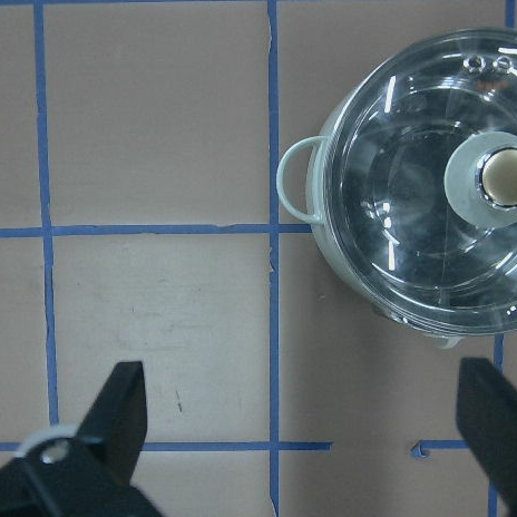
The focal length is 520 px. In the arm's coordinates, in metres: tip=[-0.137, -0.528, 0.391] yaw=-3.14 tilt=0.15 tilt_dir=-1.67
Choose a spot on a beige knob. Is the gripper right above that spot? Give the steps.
Beige knob: pixel (510, 172)
Spot straight below the gripper: (277, 265)
Offset right in the image ≈ 0.149 m
Offset up in the image ≈ 0.077 m
Image right, in the arm's axes = (cos(yaw), sin(yaw)) = (cos(-3.14), sin(-3.14)) = (-1.000, -0.002)
Image up, in the arm's axes = (-sin(yaw), cos(yaw)) = (0.002, -1.000)
Move = offset right * image right + offset up * image up = 0.149 * (-1.000, -0.002) + 0.077 * (0.002, -1.000) = (-0.149, -0.077) m
Goal = tip + move = (-0.137, -0.528) + (-0.149, -0.077) = (-0.286, -0.605) m
Distance to move = sqrt((-0.149)^2 + (-0.077)^2) = 0.168 m
Lined up (within 0.02 m)? 0.168 >= 0.02, so no
